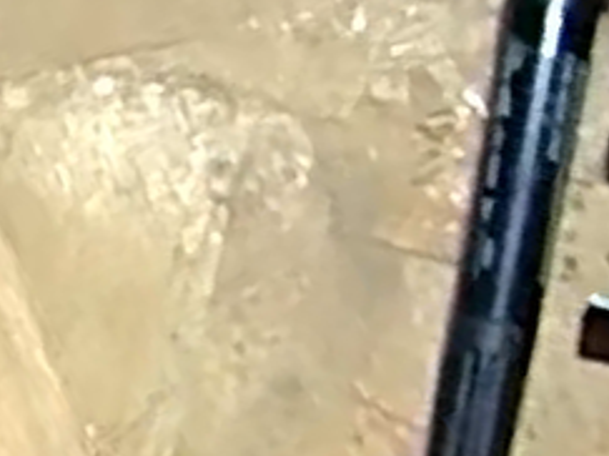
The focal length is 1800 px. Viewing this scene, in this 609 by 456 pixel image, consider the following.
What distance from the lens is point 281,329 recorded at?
1.096ft

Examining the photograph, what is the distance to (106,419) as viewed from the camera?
323 millimetres

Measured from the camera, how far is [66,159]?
0.350 metres

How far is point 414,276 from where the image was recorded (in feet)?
1.120

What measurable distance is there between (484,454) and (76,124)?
105 millimetres

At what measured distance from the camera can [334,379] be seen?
0.331 meters

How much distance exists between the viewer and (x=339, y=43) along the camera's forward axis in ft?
1.195

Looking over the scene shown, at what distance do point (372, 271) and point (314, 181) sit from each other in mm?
22

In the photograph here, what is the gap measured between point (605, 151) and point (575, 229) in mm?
21

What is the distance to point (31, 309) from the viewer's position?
0.333 m

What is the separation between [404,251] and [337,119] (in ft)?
0.104

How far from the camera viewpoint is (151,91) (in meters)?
0.356

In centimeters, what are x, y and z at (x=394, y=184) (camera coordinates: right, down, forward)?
(1.8, -0.9, 35.0)

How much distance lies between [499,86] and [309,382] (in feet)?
0.227

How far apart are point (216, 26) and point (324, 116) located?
29mm

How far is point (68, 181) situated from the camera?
347 millimetres

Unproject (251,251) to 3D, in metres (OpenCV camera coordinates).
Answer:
(-0.010, 0.004, 0.342)

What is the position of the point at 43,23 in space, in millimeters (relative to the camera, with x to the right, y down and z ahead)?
(-53, -41, 364)
